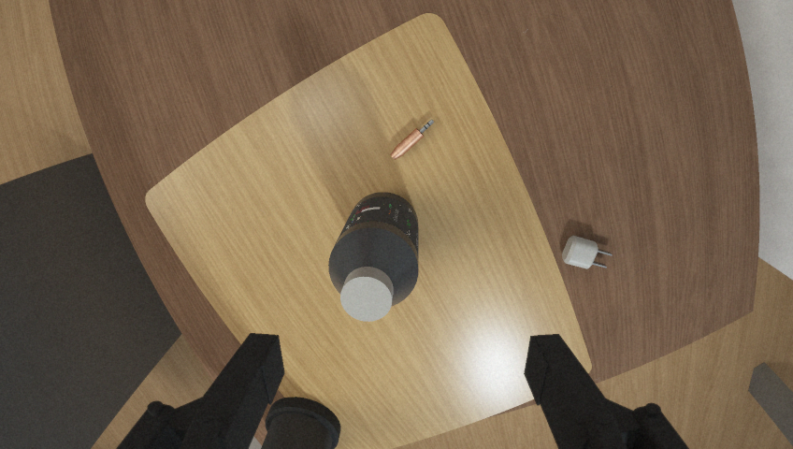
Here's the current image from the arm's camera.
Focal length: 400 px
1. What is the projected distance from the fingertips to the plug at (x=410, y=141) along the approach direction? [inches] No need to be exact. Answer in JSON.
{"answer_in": 8}
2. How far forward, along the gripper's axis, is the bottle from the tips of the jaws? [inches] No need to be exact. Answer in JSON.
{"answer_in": 5}
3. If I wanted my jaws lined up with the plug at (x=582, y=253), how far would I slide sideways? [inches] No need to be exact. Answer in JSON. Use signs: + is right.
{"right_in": 6}
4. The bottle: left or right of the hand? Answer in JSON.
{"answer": "left"}
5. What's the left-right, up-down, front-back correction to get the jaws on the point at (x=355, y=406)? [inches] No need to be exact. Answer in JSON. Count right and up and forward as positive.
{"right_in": -2, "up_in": -9, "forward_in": 9}
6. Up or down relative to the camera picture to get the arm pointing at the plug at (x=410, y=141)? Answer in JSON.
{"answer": "up"}
